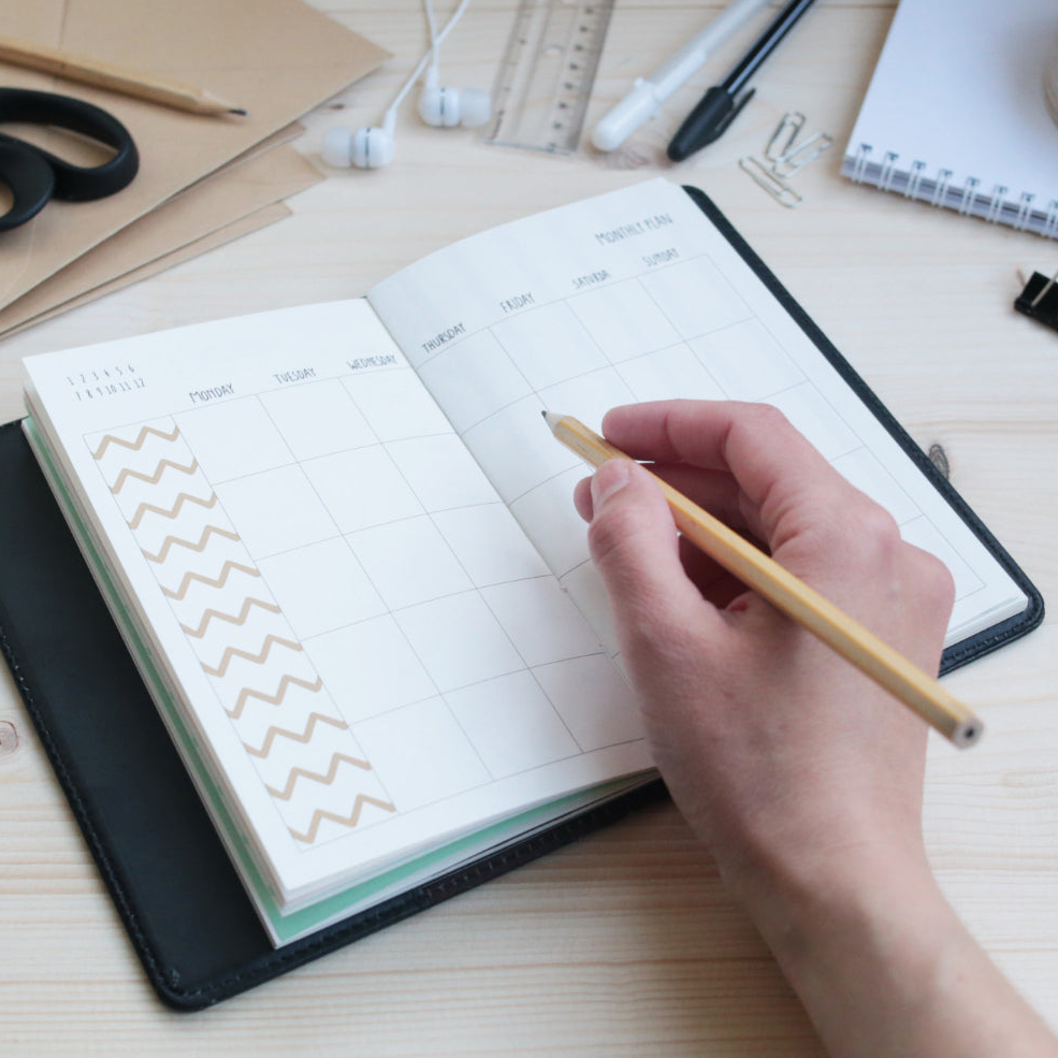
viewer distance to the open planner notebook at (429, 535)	48 cm.
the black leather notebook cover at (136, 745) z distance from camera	45 cm.
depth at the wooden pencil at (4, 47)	59 cm.
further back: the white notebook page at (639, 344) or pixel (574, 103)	Pixel (574, 103).
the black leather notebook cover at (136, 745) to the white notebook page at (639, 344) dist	21 cm.
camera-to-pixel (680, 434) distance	47 cm.
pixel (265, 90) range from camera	60 cm.
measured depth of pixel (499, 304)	53 cm.
